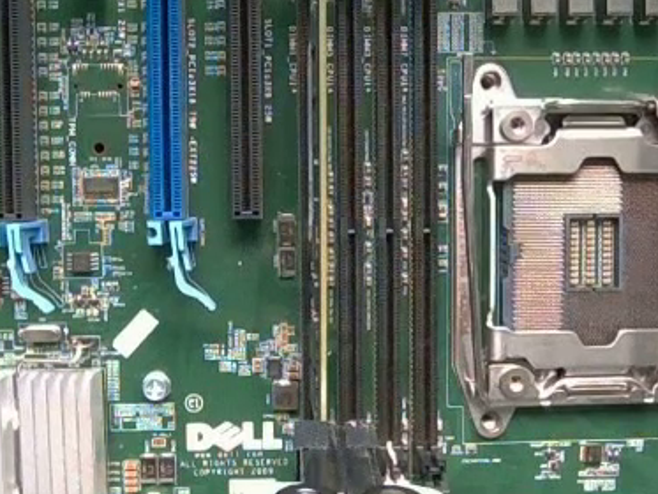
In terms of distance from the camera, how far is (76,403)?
18.4 centimetres

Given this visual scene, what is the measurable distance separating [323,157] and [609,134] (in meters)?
0.079

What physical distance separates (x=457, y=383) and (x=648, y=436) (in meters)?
0.059

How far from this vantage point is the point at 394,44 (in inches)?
7.46

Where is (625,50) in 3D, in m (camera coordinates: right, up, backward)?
(0.083, 0.055, -0.197)

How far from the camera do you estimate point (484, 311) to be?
196 millimetres

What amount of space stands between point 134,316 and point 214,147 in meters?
0.052

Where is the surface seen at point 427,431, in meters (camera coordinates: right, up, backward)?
(0.027, -0.051, -0.196)

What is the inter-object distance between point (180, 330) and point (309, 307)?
0.119 feet

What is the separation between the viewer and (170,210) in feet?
0.601

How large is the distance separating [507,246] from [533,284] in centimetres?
1.3

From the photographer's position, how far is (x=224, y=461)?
195 mm

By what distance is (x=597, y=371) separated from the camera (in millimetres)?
197

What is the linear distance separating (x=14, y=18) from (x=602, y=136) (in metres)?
0.162

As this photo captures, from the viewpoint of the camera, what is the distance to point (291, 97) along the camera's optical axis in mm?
190

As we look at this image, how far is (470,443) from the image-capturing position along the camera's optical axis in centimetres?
20.0

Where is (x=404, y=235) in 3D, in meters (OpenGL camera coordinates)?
(0.021, 0.003, -0.194)

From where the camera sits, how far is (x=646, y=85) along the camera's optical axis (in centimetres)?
19.8
